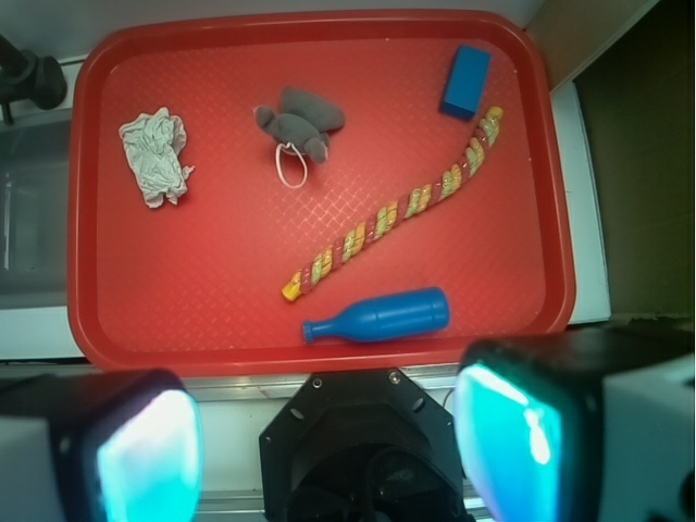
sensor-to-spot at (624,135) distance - 268 mm
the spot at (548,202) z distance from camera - 294 mm
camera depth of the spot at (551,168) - 292 mm
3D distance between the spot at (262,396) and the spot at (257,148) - 202 mm
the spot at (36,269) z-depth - 294 mm
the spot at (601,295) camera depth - 297 mm
